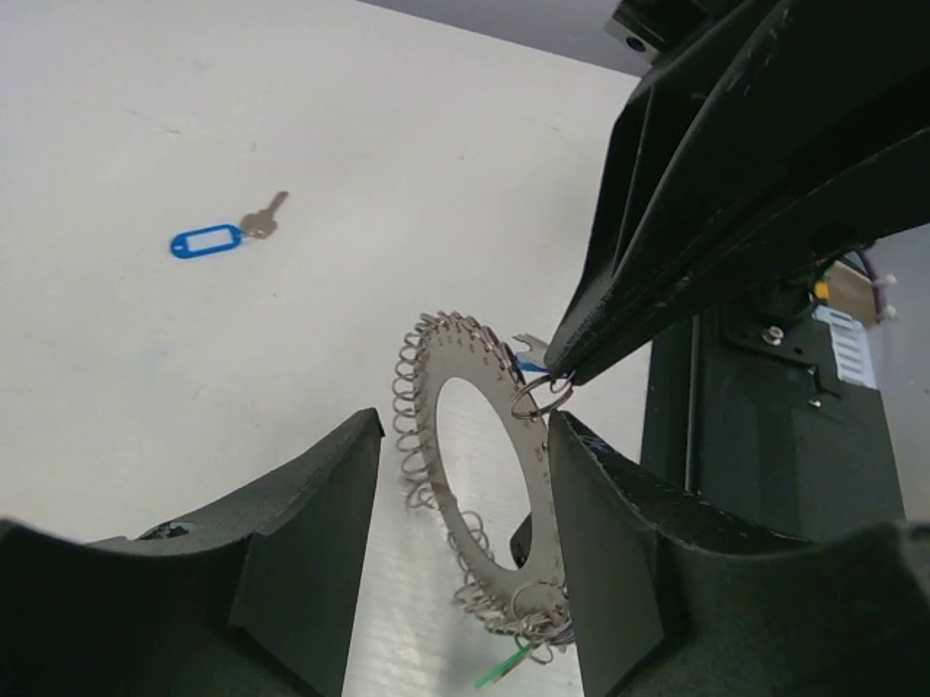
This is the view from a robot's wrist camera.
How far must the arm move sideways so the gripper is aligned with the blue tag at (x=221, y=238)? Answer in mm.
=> left 174mm
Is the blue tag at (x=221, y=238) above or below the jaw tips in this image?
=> above
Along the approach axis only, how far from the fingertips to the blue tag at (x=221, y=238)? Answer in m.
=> about 0.239m
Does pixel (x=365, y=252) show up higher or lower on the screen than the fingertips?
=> higher
